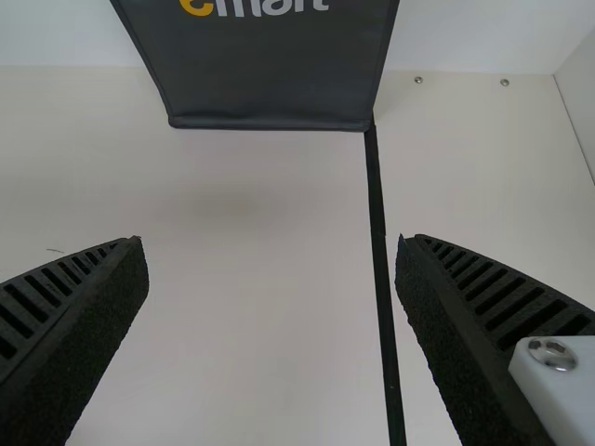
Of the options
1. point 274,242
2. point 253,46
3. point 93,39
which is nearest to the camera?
point 253,46

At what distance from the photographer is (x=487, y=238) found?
1.538 feet

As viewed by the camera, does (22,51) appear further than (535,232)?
Yes

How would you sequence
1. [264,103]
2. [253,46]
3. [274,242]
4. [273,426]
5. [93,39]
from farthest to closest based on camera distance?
1. [93,39]
2. [264,103]
3. [274,242]
4. [253,46]
5. [273,426]

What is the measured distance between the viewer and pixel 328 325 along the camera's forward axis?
420mm

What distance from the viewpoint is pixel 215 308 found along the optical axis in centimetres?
42.7

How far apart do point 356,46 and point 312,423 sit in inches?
16.34

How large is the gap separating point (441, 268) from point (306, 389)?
34.2 cm

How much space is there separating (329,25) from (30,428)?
41.5cm

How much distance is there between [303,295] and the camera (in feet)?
1.425

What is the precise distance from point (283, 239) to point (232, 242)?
63mm

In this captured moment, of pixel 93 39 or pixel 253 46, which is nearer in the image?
pixel 253 46

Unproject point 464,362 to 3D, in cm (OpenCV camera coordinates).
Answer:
(3.3, 2.8, 7.2)

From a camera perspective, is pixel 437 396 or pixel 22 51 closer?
pixel 437 396

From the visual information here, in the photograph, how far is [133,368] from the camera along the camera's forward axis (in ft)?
1.304

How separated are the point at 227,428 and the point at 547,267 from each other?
0.424 metres

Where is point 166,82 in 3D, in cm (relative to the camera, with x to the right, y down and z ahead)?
(-16.8, -17.9, 46.3)

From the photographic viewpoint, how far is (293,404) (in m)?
0.385

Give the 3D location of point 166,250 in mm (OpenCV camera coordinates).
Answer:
(-164, 35, 456)

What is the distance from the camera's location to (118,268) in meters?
0.096

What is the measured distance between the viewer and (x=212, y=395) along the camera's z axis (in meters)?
0.388

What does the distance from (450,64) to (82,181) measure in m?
0.580

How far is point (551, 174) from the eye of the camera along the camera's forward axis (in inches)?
20.12
